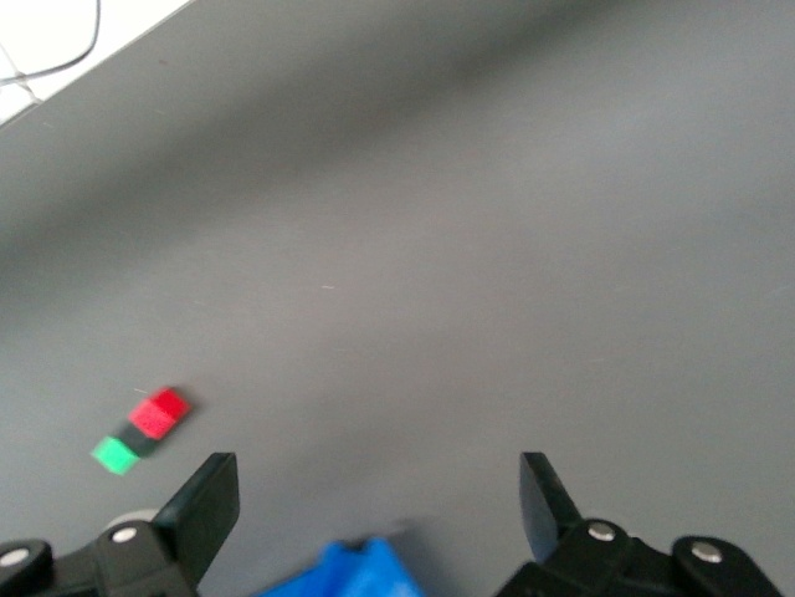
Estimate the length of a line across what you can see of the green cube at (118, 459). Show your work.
True size ≈ 4.5 cm
Endpoints: (101, 443), (129, 469)
Apparent size = √((129 − 101)² + (469 − 443)²) = 38 px
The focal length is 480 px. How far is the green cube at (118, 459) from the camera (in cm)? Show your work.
Depth = focal length × true size ÷ apparent size = 480 × 4.5 ÷ 38 = 56.8 cm
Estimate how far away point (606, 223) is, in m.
0.474
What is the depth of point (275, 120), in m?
0.478
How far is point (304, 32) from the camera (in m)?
0.457
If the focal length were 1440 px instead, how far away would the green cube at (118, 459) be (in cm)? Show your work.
Depth = focal length × true size ÷ apparent size = 1440 × 4.5 ÷ 38 = 170.5 cm
